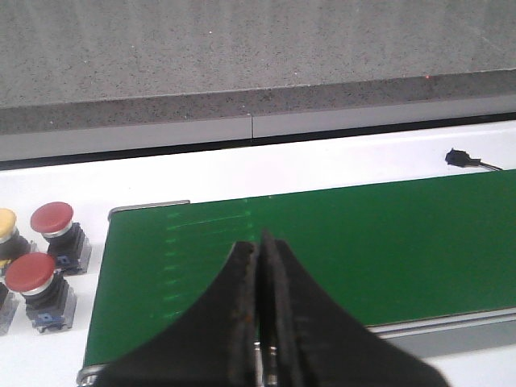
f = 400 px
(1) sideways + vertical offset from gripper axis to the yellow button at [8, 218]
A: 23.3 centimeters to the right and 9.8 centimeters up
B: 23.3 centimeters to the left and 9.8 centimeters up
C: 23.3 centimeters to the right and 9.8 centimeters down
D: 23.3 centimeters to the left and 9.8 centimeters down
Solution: D
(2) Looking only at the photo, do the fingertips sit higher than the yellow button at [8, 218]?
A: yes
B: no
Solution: B
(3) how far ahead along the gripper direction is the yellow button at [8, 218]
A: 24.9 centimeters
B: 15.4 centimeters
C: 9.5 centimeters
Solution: A
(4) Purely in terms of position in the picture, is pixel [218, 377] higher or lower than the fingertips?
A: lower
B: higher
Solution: A
